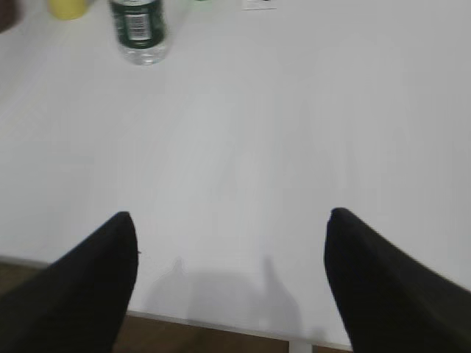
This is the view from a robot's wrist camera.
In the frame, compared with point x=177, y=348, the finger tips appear higher.
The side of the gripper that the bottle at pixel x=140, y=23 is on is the left.
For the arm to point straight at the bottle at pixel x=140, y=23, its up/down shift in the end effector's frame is 4.8 centimetres up.
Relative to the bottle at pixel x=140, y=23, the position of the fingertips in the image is lower.
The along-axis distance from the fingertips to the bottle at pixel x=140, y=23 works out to 31.5 centimetres.
